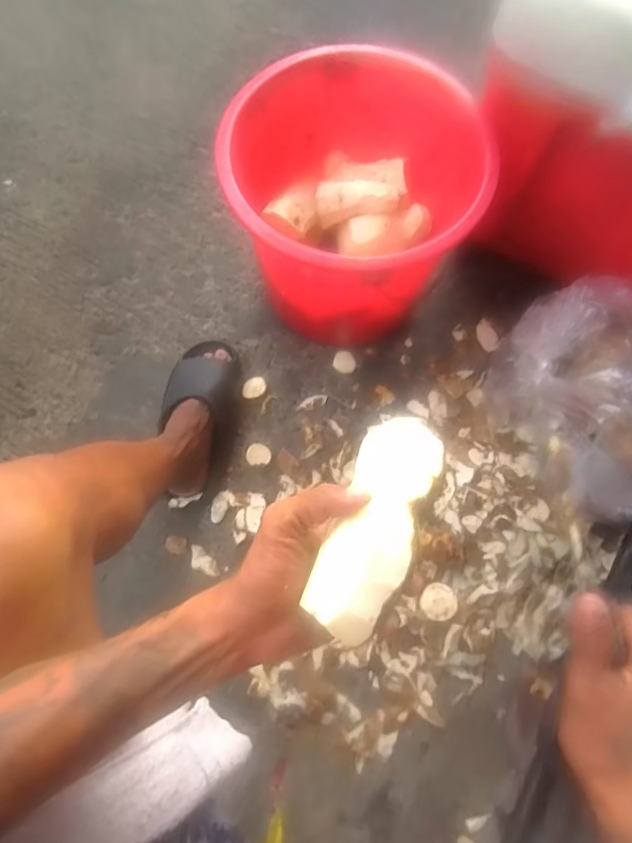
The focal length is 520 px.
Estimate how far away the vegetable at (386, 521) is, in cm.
32.8
